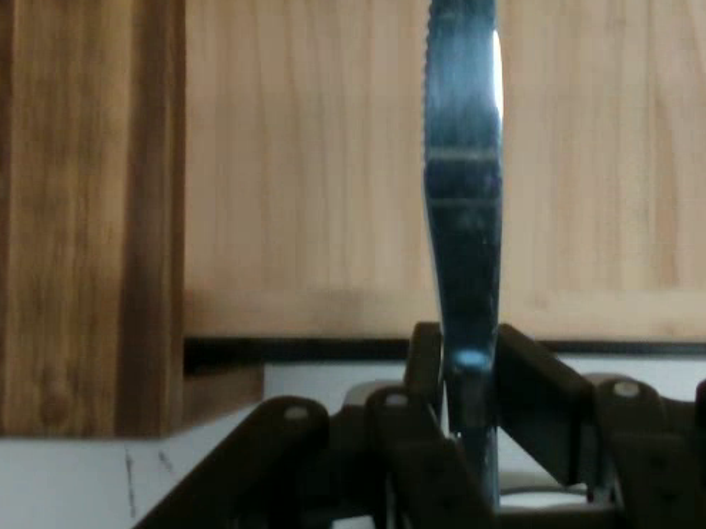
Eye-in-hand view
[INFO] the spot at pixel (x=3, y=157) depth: 26 cm
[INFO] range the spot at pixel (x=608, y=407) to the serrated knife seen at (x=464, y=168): 5 cm
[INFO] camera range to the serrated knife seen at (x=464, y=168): 15 cm
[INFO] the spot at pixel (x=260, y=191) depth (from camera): 36 cm
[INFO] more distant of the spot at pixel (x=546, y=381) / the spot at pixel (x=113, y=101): The spot at pixel (x=113, y=101)
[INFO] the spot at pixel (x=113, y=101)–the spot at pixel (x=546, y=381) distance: 16 cm
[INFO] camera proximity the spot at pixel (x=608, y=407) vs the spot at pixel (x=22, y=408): The spot at pixel (x=608, y=407)
